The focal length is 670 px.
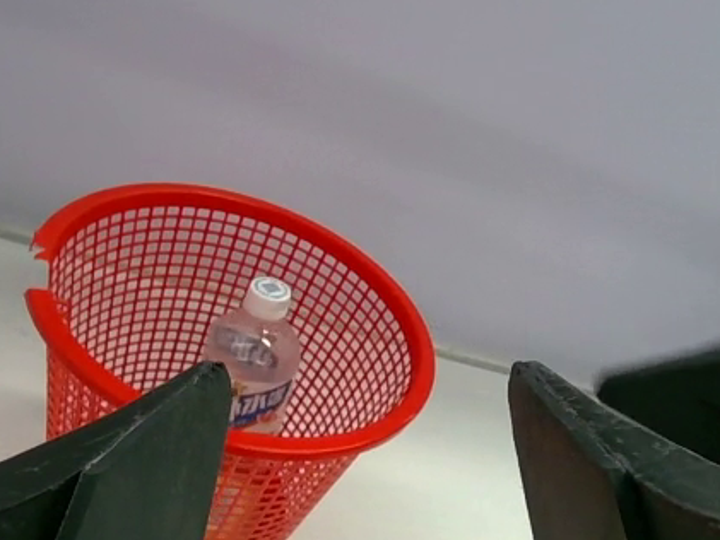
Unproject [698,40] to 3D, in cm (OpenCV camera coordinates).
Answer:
(35.3, -23.9, 68.6)

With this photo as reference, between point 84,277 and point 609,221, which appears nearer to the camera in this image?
point 84,277

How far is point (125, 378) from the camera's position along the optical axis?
51.7cm

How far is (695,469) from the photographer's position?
0.08 m

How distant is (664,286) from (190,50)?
2.094 ft

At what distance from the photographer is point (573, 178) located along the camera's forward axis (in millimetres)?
762

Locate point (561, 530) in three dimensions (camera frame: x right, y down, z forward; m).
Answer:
(0.032, 0.042, 0.103)

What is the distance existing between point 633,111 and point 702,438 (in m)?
0.55

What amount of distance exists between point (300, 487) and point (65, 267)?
0.616 feet

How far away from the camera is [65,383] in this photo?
34.6 centimetres

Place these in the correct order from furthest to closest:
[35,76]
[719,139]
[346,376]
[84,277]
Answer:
1. [719,139]
2. [35,76]
3. [346,376]
4. [84,277]

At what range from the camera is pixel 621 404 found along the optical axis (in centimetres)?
27.3

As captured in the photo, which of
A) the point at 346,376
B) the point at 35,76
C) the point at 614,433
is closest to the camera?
the point at 614,433

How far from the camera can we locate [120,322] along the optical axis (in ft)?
1.56

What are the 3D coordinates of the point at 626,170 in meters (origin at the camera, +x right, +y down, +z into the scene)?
(0.308, -0.115, 0.761)

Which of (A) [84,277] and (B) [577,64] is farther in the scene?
(B) [577,64]

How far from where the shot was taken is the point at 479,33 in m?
0.67

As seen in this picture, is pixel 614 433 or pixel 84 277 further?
pixel 84 277

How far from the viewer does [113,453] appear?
0.297ft

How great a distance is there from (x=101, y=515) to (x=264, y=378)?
380 mm

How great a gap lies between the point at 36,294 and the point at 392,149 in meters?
0.46

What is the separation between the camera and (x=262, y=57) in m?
0.67

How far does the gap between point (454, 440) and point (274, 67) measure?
0.43 metres
